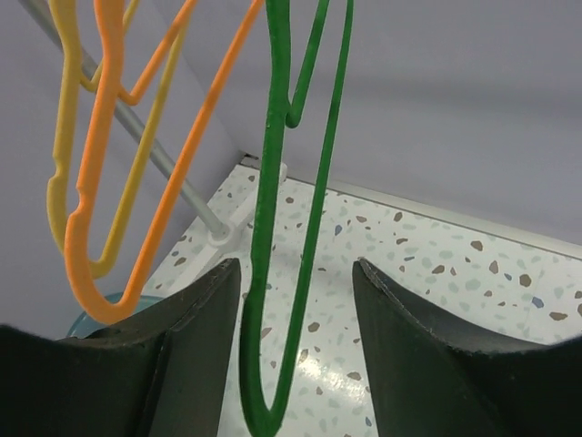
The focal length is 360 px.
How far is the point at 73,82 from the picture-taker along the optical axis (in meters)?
0.263

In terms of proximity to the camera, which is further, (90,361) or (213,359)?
(213,359)

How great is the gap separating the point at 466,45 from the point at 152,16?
19.29 inches

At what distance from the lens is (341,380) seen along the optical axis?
0.484 metres

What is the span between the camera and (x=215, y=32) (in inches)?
21.52

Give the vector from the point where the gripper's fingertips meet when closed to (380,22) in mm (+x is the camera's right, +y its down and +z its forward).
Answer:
(92, -239, 240)

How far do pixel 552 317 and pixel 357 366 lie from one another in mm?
257

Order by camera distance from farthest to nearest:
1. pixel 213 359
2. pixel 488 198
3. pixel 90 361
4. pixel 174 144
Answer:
pixel 174 144
pixel 488 198
pixel 213 359
pixel 90 361

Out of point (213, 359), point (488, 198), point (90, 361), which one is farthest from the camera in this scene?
point (488, 198)

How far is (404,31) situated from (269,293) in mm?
417

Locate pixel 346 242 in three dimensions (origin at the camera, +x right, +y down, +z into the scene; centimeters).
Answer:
(8.0, 3.1, 60.2)

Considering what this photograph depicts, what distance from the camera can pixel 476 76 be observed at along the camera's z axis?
1.256 feet

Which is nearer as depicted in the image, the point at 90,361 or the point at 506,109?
the point at 90,361

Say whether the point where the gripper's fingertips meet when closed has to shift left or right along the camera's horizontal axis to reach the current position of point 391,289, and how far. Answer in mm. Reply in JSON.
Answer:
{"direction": "right", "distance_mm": 29}

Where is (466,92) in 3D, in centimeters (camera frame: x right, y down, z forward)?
(19.2, -15.0, 40.4)

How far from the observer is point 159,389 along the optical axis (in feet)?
0.212

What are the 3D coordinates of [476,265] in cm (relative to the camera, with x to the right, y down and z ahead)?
(25.9, 6.0, 51.6)

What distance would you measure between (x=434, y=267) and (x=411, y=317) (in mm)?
483

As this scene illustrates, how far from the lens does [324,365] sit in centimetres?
50.1

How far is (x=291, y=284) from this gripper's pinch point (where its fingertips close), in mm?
448

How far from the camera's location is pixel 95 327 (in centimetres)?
58.3

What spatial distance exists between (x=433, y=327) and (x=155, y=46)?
66.7 cm

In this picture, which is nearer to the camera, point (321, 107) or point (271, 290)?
point (321, 107)

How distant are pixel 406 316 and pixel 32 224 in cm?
61.0

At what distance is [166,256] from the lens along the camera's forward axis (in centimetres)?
71.9

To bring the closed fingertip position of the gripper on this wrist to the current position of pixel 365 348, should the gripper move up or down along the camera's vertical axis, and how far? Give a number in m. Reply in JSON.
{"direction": "down", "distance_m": 0.024}

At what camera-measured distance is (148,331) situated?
75 mm
